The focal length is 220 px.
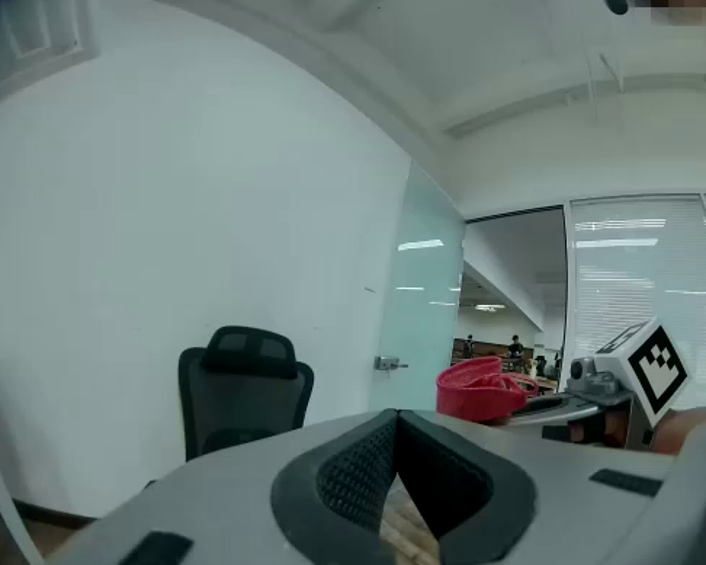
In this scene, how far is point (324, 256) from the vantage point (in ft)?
3.76

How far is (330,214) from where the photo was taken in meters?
1.18

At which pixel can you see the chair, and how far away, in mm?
[240, 391], 761 mm

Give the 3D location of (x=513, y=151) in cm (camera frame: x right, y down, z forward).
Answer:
(148.7, -132.9, 162.2)

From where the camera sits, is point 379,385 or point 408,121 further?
point 408,121

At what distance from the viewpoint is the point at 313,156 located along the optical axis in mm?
1124

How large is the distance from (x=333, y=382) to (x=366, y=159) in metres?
1.37

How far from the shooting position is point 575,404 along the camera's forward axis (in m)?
0.10

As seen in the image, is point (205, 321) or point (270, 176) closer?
point (205, 321)

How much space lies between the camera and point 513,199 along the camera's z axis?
1547mm

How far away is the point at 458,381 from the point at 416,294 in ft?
4.49

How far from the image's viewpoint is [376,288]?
1.33 m

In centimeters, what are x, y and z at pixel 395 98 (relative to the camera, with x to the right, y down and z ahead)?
(31.9, -171.0, 168.8)

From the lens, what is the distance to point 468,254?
2293 mm

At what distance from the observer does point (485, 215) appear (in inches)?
68.42

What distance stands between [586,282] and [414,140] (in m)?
1.95

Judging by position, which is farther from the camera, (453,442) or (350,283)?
(350,283)

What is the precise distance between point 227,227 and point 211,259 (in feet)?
0.48
